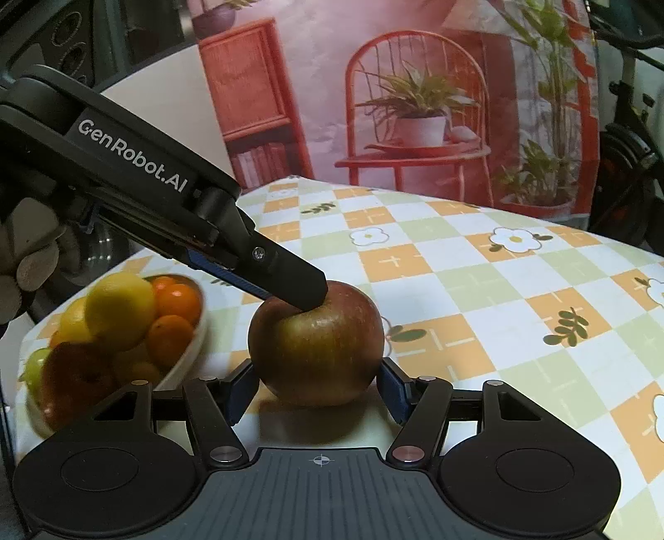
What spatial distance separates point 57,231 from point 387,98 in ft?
2.627

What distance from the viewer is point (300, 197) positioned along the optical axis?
47.7cm

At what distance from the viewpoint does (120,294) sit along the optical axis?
0.184 meters

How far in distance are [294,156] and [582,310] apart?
2.439 feet

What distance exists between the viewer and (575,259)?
218mm

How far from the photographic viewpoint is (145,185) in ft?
0.216

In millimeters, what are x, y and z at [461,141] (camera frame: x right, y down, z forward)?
(402, -416, 728)

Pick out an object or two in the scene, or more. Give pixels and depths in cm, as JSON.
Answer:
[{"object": "white bowl", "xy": [189, 353], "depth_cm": 18.5}, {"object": "lemon", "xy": [120, 308], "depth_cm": 18.1}, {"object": "dark red apple", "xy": [316, 345], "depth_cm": 11.2}, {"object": "backdrop", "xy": [415, 104], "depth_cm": 67.8}, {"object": "checked tablecloth", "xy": [477, 291], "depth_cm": 21.5}]

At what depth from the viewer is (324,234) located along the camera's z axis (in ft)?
1.129

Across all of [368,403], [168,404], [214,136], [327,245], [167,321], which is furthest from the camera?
[214,136]

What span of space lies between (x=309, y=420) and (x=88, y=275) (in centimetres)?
115.9

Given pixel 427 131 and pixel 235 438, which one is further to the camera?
pixel 427 131

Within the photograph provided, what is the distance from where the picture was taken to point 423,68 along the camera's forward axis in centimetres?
61.7

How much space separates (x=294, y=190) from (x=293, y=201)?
6.8cm

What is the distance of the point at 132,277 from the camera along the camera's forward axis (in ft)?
0.657

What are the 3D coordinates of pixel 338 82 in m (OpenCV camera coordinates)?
(0.053, -0.518, 0.651)

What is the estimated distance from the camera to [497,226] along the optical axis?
29.2 centimetres

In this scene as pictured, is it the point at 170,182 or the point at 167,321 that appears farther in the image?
the point at 167,321
